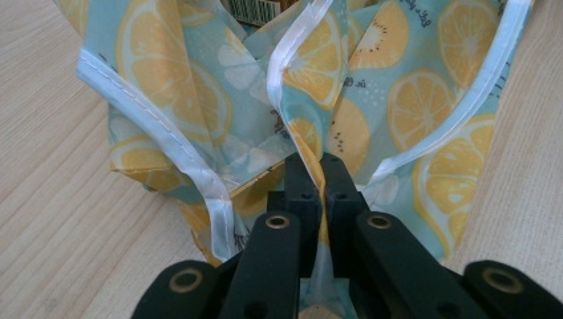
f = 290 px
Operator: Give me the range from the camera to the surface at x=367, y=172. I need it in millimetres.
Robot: 126 millimetres.
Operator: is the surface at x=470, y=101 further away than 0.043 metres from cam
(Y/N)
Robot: Y.
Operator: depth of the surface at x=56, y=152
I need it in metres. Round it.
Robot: 0.16 metres.
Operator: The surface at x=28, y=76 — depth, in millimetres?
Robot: 181 millimetres.
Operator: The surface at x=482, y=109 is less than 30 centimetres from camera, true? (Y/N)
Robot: Y.
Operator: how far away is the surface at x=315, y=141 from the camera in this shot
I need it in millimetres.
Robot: 103 millimetres.
